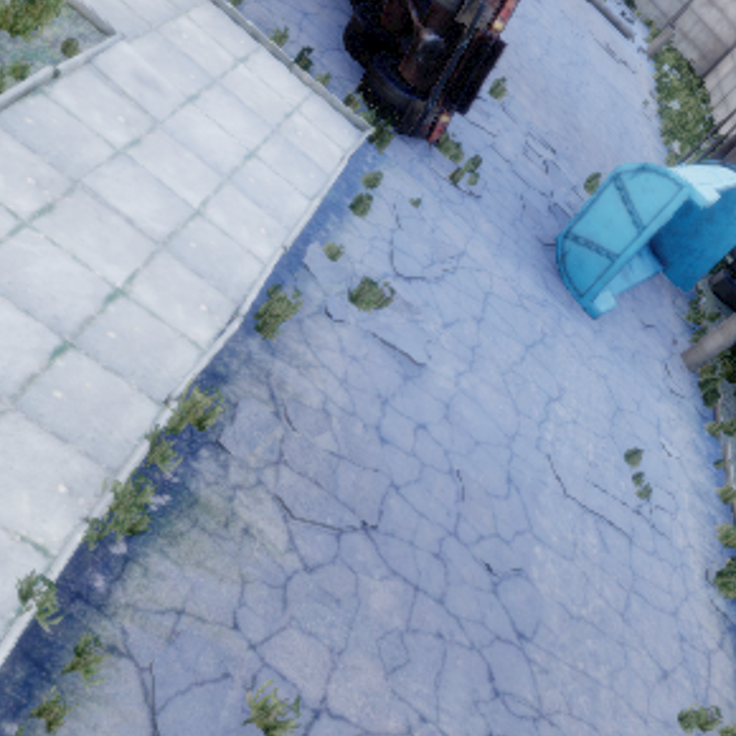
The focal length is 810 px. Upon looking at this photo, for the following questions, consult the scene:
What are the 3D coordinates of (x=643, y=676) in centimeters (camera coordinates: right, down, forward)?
(344, 385, 945)

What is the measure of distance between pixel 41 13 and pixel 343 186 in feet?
14.3

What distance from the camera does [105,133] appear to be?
9940 mm

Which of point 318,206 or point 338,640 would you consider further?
point 318,206

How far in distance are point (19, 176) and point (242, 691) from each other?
5.55 meters

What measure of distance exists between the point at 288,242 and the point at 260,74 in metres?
4.01

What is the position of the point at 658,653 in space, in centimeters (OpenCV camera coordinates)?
(381, 375, 996)

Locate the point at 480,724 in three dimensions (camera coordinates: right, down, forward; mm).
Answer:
(1103, 3486, 7424)

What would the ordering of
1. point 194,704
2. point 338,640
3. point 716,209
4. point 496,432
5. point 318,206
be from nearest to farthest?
point 194,704 < point 338,640 < point 496,432 < point 318,206 < point 716,209

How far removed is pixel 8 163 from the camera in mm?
8644

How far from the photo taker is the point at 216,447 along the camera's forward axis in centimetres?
778

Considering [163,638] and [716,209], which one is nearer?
[163,638]

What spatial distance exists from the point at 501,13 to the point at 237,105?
4743 millimetres

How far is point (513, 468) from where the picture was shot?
35.0ft

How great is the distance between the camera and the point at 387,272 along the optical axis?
468 inches

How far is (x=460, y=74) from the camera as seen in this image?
47.9 ft

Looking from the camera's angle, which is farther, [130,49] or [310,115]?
[310,115]

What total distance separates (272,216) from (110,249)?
109 inches

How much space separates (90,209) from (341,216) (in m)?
4.05

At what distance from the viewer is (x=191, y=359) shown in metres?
8.37

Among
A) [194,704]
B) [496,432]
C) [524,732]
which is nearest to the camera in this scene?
[194,704]

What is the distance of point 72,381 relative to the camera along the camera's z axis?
7.30 metres

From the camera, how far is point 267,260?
10285mm
